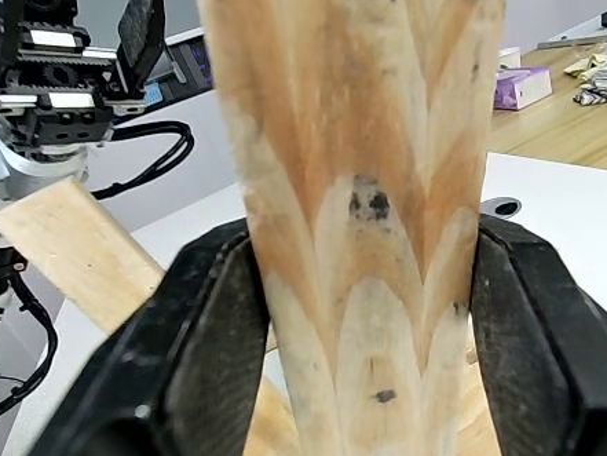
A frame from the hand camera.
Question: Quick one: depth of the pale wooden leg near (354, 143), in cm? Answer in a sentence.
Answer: Looking through the camera, the pale wooden leg near (354, 143) is about 6.3 cm away.

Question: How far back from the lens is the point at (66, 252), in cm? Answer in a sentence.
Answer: The point at (66, 252) appears at a camera distance of 17.9 cm.

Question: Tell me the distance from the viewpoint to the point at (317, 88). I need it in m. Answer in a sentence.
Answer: Seen from the camera, the point at (317, 88) lies at a depth of 0.060 m.

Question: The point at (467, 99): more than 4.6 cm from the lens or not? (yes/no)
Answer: Yes.

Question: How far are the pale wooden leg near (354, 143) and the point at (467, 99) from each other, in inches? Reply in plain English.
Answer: Straight-line distance, the pale wooden leg near (354, 143) to the point at (467, 99): 0.8 in.

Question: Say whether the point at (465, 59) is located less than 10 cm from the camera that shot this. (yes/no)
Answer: Yes.

